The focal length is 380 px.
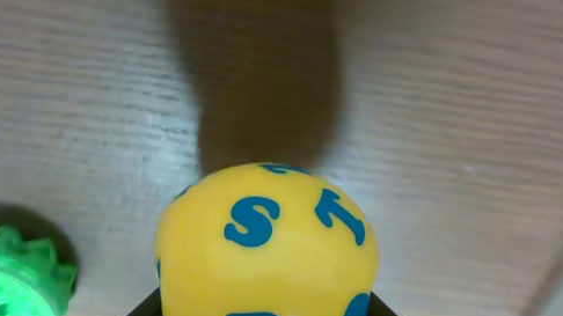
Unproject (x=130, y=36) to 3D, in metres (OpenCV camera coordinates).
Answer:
(-0.045, -0.036, 0.110)

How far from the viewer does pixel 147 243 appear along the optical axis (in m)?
0.148

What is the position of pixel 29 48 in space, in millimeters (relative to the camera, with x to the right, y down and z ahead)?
(-76, -33, 110)

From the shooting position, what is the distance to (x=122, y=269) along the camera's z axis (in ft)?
0.504

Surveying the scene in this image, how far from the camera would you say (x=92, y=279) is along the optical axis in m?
0.156

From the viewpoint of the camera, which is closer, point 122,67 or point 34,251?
point 122,67

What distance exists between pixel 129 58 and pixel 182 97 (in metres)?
0.020

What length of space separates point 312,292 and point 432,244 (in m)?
0.109

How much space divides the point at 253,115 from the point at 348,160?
0.124ft

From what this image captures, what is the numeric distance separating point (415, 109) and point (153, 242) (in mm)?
110

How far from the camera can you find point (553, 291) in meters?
0.176

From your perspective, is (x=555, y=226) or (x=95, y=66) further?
(x=555, y=226)

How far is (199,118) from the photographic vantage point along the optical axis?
0.408ft

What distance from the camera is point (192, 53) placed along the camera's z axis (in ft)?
0.375

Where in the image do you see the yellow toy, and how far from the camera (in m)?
[265,270], 0.064 m

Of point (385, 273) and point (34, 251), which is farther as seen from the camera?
point (385, 273)

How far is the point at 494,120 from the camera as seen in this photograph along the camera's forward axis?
0.132m

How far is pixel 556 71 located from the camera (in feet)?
0.411
